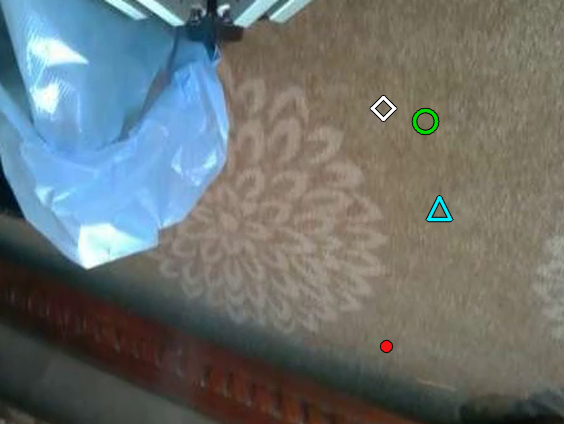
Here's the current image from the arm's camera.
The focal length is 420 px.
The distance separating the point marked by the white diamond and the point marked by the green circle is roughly 1.7 in.
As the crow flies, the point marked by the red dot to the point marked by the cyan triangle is 10.4 in.
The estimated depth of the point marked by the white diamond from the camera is 17.2 in.
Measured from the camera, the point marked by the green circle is 17.1 in away.
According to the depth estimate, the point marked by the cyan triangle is 19.6 in from the camera.
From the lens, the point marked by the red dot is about 27.7 in away.
